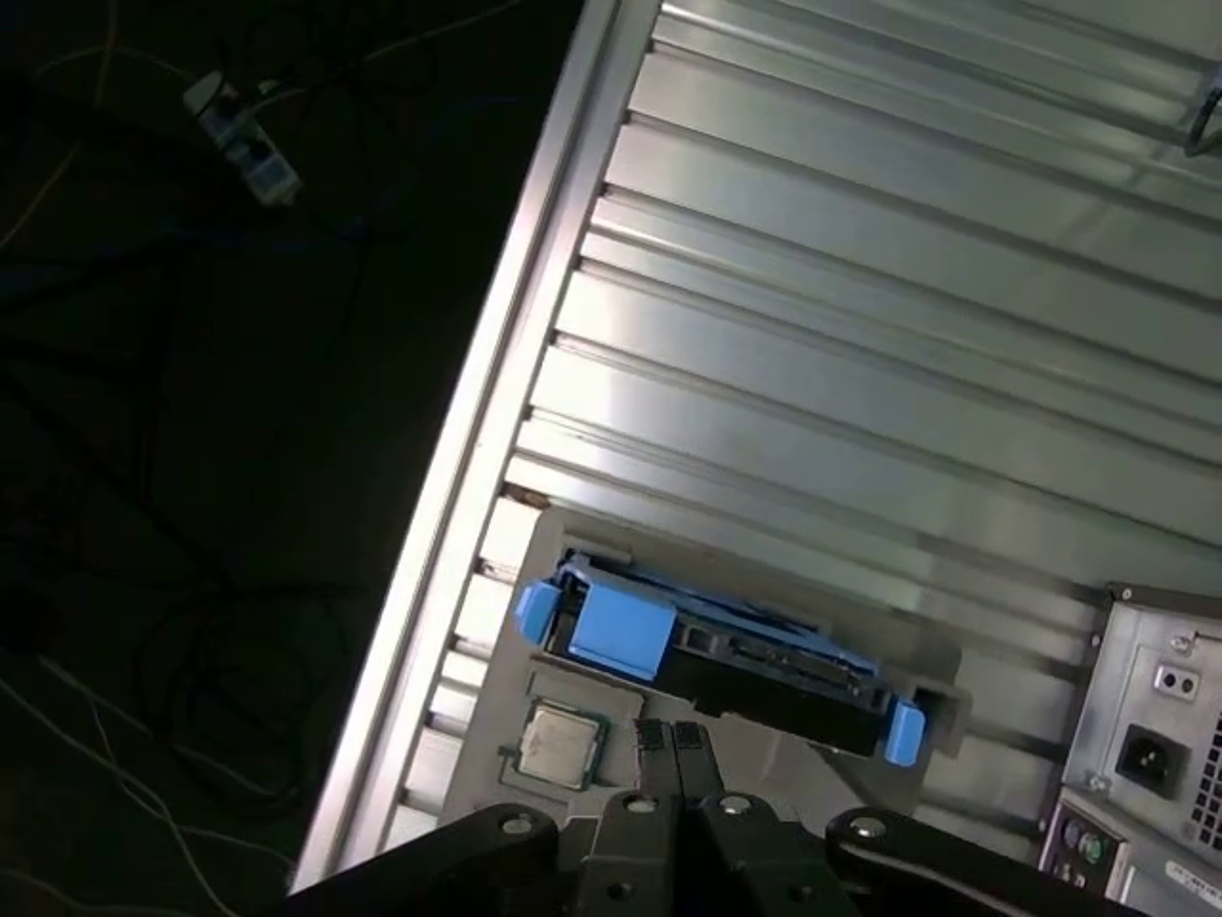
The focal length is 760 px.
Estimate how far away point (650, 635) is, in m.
0.216
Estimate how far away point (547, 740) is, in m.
0.352
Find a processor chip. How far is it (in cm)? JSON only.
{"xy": [562, 740], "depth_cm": 35.2}
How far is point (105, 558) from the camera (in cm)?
120.2
